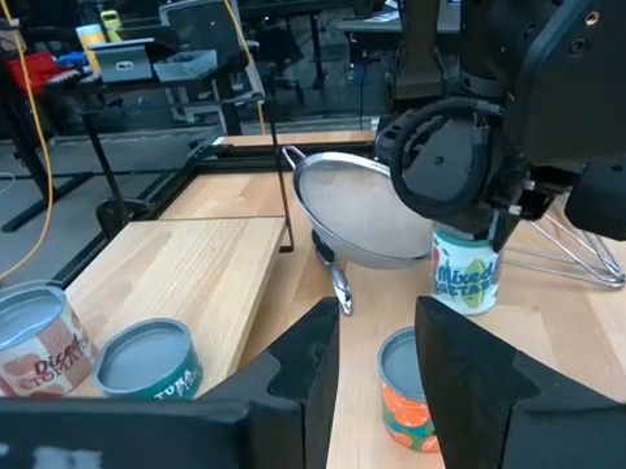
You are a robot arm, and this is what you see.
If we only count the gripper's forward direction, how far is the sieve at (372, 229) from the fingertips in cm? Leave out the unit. 33.6
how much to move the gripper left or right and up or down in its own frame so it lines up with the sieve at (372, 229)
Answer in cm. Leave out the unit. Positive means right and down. 2.8, 9.1
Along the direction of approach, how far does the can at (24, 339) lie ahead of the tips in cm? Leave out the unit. 13.4
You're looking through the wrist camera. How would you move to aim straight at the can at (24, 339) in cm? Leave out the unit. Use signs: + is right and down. -21.2, 9.8
